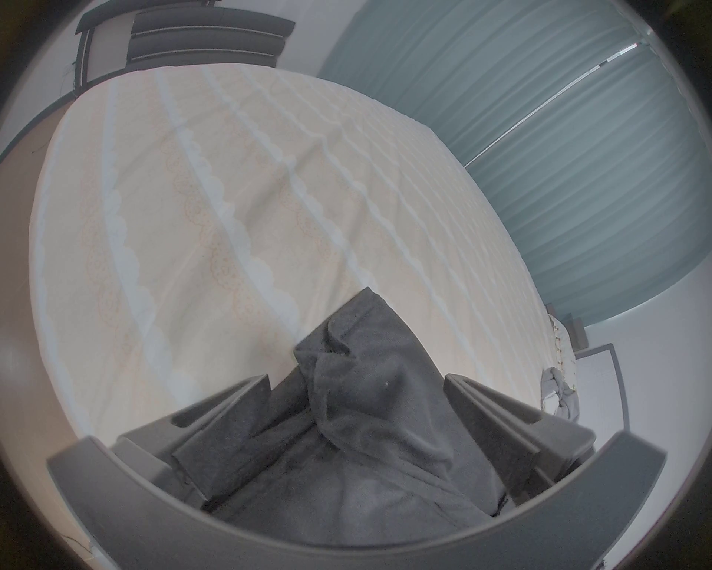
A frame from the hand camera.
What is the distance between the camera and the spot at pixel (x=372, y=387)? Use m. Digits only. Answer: 0.120
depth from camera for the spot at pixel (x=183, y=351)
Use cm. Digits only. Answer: 7.7
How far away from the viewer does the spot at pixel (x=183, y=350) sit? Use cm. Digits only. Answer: 7.8
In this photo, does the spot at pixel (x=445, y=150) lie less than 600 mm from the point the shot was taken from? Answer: no
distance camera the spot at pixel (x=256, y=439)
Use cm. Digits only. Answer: 7.7
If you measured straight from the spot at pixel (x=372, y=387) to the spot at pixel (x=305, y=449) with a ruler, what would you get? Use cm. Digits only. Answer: 5.7
